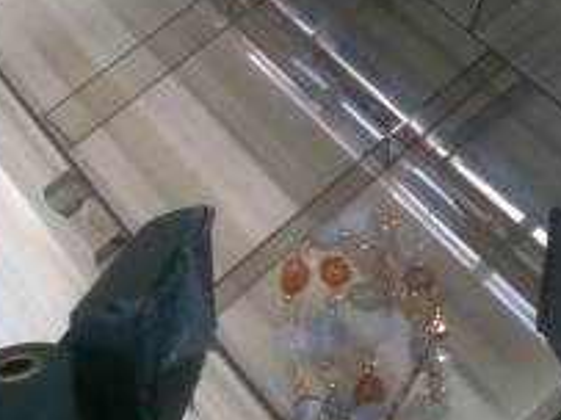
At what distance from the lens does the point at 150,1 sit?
24.6cm

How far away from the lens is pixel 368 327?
14.8 centimetres

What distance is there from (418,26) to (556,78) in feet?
0.375

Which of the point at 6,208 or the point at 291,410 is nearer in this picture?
the point at 291,410

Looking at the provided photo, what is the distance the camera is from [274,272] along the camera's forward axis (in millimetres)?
191

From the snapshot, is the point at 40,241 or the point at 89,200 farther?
the point at 40,241

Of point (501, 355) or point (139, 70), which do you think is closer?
point (501, 355)

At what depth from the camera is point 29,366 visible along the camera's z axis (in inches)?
2.65

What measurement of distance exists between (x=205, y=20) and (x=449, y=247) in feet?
0.426

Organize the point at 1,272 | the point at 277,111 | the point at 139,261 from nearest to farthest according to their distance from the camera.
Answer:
the point at 139,261, the point at 1,272, the point at 277,111

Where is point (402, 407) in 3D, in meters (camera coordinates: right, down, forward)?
(0.028, 0.046, 0.138)

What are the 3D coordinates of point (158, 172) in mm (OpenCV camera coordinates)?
(-42, -13, 212)

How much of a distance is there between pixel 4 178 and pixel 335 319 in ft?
0.433

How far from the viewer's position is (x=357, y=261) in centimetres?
15.4

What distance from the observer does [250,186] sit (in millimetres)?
207

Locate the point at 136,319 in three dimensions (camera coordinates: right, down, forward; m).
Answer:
(-0.016, 0.012, 0.068)

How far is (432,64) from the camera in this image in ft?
0.738

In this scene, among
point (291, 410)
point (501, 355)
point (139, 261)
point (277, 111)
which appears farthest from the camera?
point (277, 111)

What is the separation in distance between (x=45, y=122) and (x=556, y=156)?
18.4cm

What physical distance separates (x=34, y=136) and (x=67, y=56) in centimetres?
3.7

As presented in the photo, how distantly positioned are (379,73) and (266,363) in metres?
0.115

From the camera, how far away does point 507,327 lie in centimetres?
18.1

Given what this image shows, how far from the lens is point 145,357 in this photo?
0.228ft
